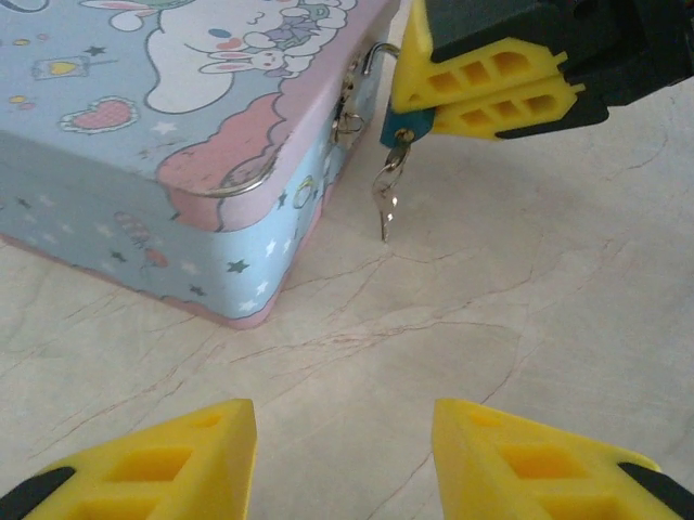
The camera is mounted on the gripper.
Q: Report the depth value at the key at (x=386, y=206). Round it.
A: It's roughly 20 centimetres from the lens.
Q: How much up or down, in gripper terms, separates the jaws' aim from the tin at (x=163, y=141)? Round it.
A: Jog 5 centimetres up.
Q: So if I just push forward from here, do I pass within 1 centimetre of the key at (x=386, y=206)? (Y/N)
A: N
Q: How much reach is still needed along the approach axis to get level with the tin at (x=163, y=141)? Round it.
A: Something like 5 centimetres.
Q: Sideways move to line up with the tin at (x=163, y=141), please. Round it.
A: For the tin at (x=163, y=141): 5 centimetres to the left.
